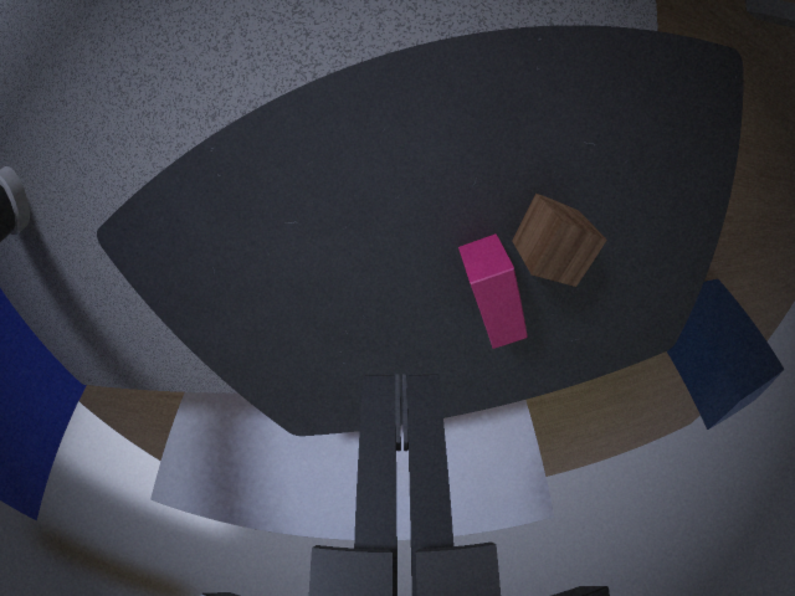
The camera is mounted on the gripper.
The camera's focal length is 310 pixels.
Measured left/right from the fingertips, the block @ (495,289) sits 6.8 centimetres right.
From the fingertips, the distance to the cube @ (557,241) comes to 14.4 centimetres.
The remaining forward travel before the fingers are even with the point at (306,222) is 14.0 centimetres.
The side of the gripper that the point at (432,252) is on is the right.
